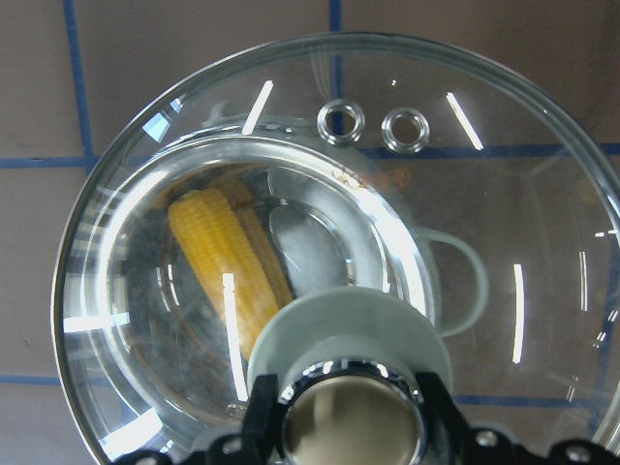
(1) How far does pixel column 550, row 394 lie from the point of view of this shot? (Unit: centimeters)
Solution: about 42.7 centimeters
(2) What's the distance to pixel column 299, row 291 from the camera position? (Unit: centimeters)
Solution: about 27.6 centimeters
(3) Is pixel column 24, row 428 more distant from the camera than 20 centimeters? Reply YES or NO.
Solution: YES
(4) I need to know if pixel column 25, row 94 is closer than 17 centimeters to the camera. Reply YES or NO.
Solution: NO
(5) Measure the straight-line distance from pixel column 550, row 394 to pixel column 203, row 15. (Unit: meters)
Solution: about 0.474 meters
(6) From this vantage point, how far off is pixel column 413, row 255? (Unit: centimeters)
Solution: about 27.5 centimeters
